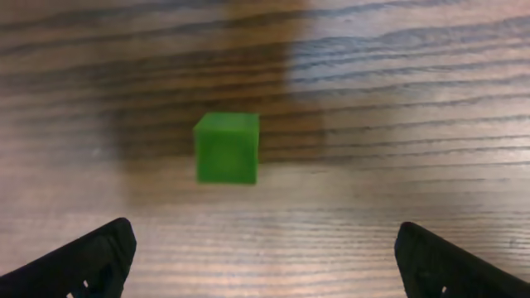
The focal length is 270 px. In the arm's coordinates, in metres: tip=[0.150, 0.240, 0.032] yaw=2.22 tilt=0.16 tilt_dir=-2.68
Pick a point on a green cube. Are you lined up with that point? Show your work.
Green cube: pixel (225, 131)
Spot straight below the gripper: (263, 177)
Error right in the image ≈ -0.017 m
Error up in the image ≈ 0.033 m
Image right, in the arm's axes = (cos(yaw), sin(yaw)) = (cos(2.22), sin(2.22)) = (-0.605, 0.797)
Image up, in the arm's axes = (-sin(yaw), cos(yaw)) = (-0.797, -0.605)
Move = error right * image right + error up * image up = -0.017 * (-0.605, 0.797) + 0.033 * (-0.797, -0.605) = (-0.016, -0.034) m
New position = tip + move = (0.150, 0.240) + (-0.016, -0.034) = (0.134, 0.206) m
Distance to move = sqrt((-0.016)^2 + (-0.034)^2) = 0.038 m
Lined up (within 0.02 m)? 0.038 >= 0.02, so no
